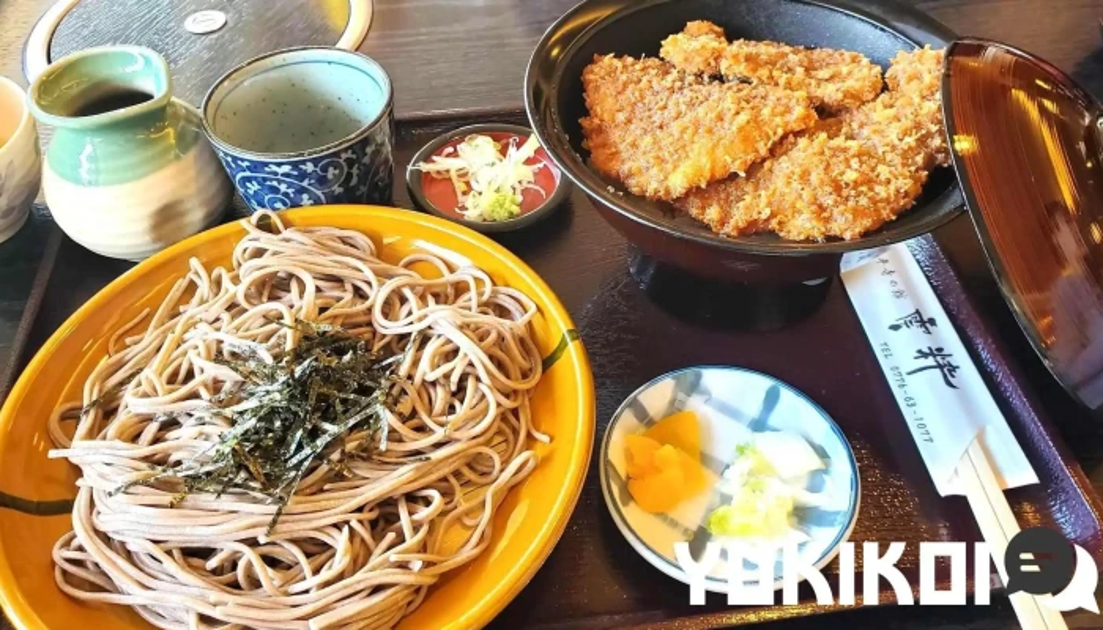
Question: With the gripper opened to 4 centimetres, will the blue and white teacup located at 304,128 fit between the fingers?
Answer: no

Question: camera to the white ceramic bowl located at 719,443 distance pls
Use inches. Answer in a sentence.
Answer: From where the picture was taken, the white ceramic bowl located at 719,443 is about 17.0 inches away.

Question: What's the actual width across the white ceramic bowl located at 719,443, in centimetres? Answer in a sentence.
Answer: The width of the white ceramic bowl located at 719,443 is 10.4 centimetres.

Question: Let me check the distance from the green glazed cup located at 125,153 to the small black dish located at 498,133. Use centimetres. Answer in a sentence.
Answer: A string stretched from the green glazed cup located at 125,153 to the small black dish located at 498,133 would measure 18.5 centimetres.

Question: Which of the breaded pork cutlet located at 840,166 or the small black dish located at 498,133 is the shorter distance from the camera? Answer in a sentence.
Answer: Between the breaded pork cutlet located at 840,166 and the small black dish located at 498,133, the one that comes first in depth is the breaded pork cutlet.

